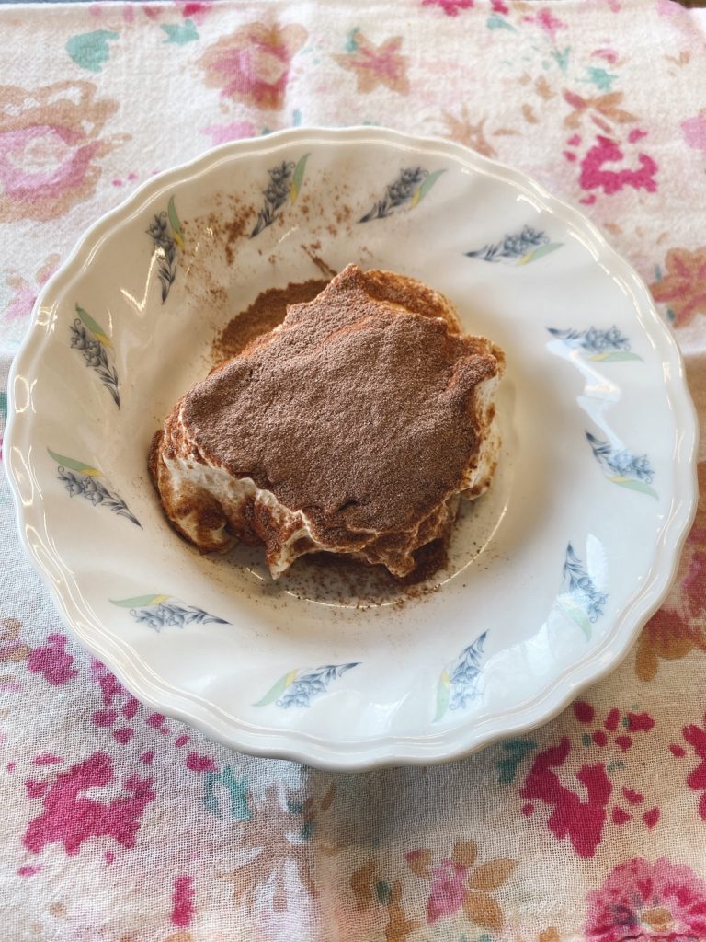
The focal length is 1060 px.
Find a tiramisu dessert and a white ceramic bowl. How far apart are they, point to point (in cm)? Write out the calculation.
Tiramisu dessert: at (336, 429), depth ~ 33.0 cm
White ceramic bowl: at (506, 543), depth ~ 35.7 cm
Offset across the image ~ 6.8 cm
Depth offset = 35.7 - 33.0 = 2.7 cm
Straight-line distance = sqrt(offset across the image**2 + depth offset**2) = sqrt(6.8**2 + 2.7**2) = 7.3 cm
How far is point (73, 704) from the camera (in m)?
0.344
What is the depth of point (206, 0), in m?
0.442
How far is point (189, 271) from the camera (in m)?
0.370
